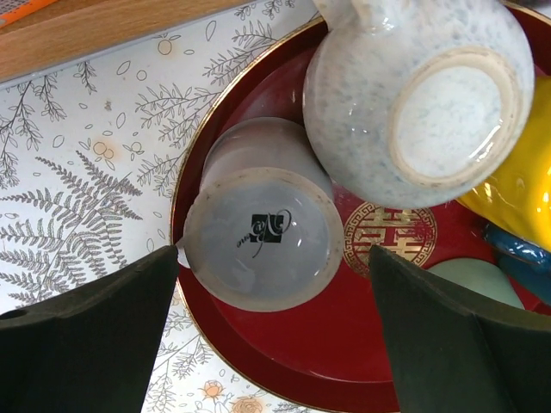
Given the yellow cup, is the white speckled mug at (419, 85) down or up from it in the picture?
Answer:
up
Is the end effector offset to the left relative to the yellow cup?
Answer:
yes
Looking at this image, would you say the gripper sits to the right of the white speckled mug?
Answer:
no
